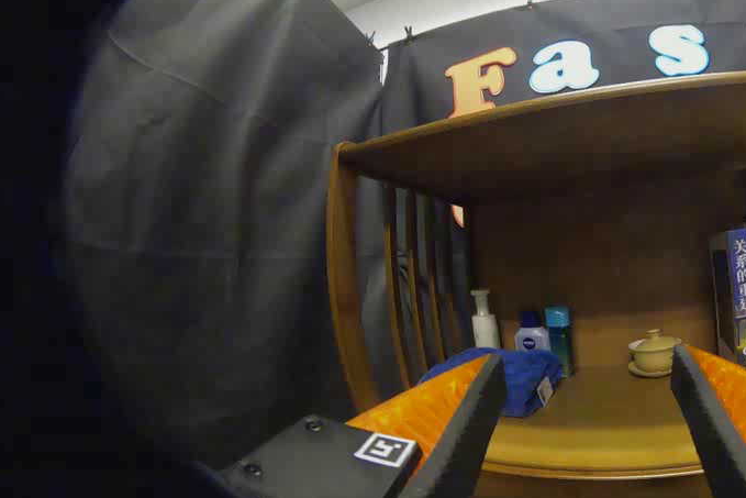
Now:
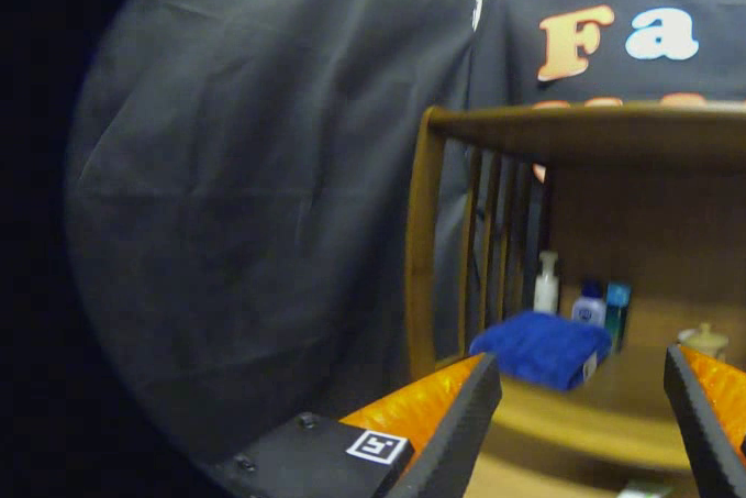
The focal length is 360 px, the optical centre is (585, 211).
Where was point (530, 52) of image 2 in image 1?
[437, 101]
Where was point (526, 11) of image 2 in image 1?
[432, 61]
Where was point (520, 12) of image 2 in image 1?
[426, 63]
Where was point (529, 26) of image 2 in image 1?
[435, 76]
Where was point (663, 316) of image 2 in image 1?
[608, 332]
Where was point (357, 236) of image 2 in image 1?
[291, 296]
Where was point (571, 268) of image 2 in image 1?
[505, 303]
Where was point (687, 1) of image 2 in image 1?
[584, 31]
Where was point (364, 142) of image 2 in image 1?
[286, 199]
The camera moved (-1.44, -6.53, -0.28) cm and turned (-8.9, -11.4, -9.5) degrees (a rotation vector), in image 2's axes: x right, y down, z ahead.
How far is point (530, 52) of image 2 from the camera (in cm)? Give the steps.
Match in image 1: (437, 101)
Lens distortion: too large to triangulate
Depth by eye ≈ 147.1 cm
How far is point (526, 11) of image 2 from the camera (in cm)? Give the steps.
Match in image 1: (432, 61)
Lens distortion: too large to triangulate
Depth by eye ≈ 147.9 cm
